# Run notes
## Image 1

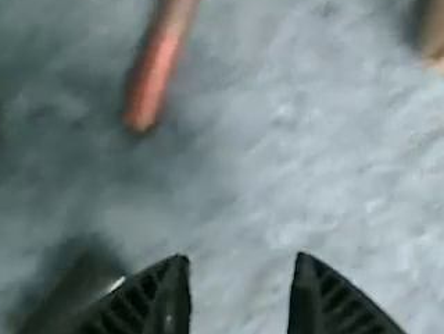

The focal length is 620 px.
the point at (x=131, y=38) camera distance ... 174 millimetres
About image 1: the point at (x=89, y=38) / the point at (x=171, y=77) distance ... 25 millimetres
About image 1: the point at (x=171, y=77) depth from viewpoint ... 172 millimetres
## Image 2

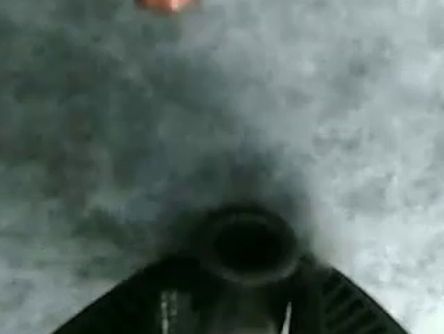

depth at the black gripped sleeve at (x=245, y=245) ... 110 millimetres
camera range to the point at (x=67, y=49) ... 89 millimetres
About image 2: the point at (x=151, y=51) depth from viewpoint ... 90 millimetres
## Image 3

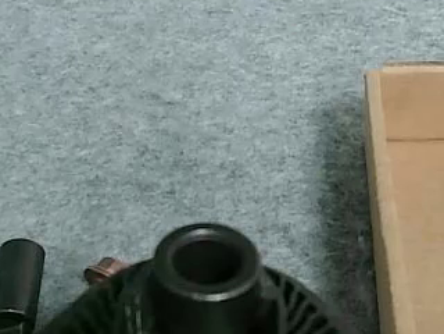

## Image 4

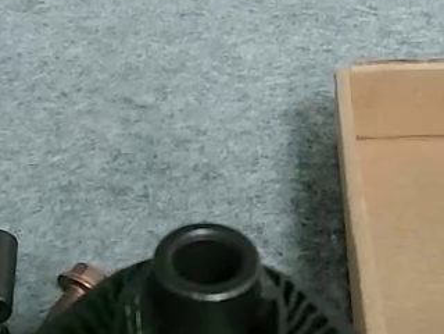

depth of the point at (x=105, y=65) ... 356 millimetres
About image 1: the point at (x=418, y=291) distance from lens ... 173 millimetres
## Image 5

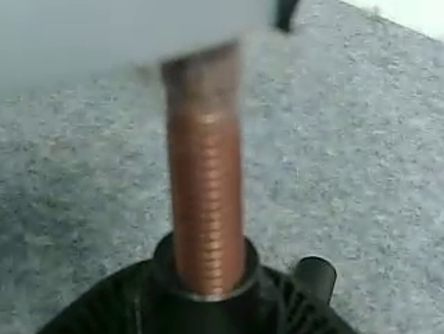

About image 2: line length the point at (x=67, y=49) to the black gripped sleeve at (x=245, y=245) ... 45 millimetres
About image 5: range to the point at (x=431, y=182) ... 330 millimetres
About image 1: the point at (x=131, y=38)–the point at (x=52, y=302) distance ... 73 millimetres
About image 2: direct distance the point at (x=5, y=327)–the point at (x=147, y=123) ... 56 millimetres
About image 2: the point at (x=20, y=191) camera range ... 104 millimetres
